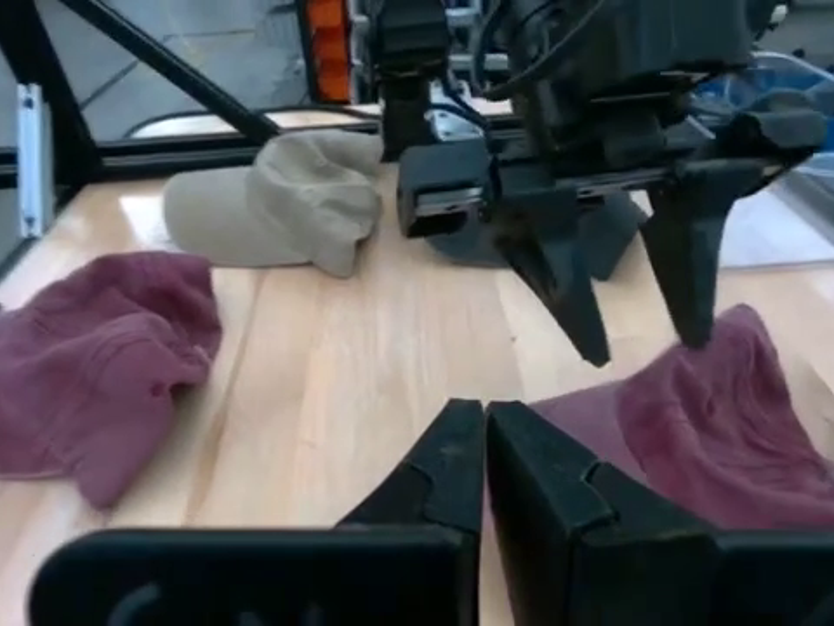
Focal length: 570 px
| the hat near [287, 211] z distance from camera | 45.3 cm |
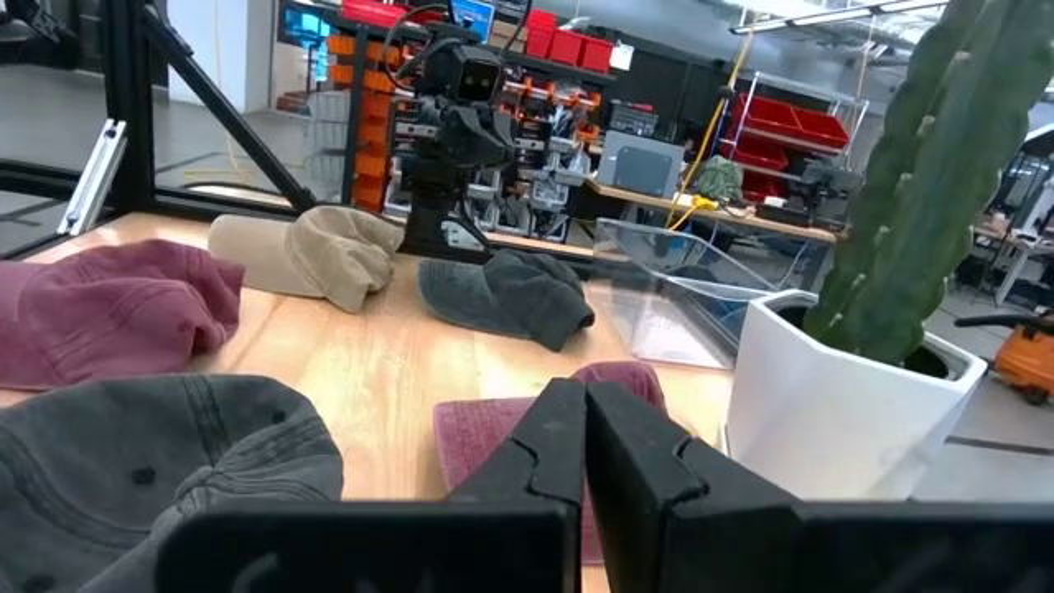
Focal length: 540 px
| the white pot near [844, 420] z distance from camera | 30.8 cm |
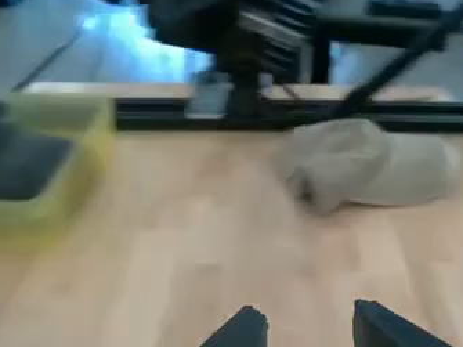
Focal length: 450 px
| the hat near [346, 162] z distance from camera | 51.7 cm |
